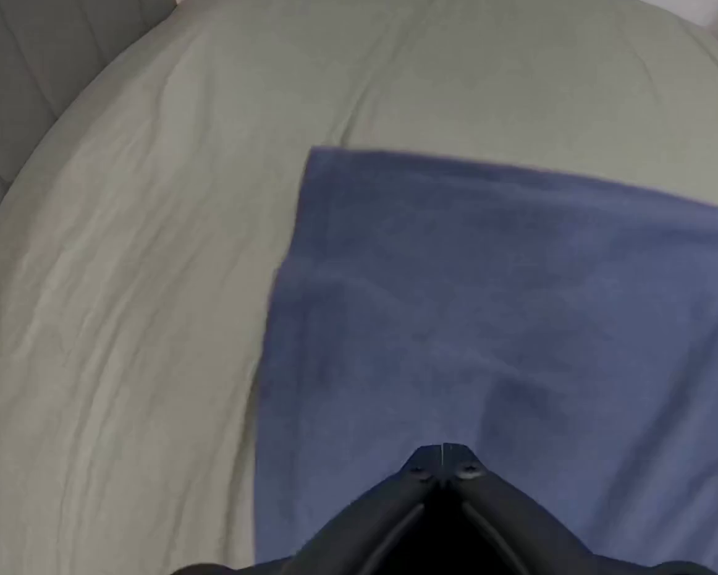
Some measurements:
Pixel x=586, y=137 lies at roughly 8.4 inches from the camera.
Of pixel x=482, y=88 and pixel x=469, y=157, the shallower in depth is pixel x=469, y=157.
Compared with pixel x=715, y=467, pixel x=545, y=85 is farther from the lens by 5.9 inches.
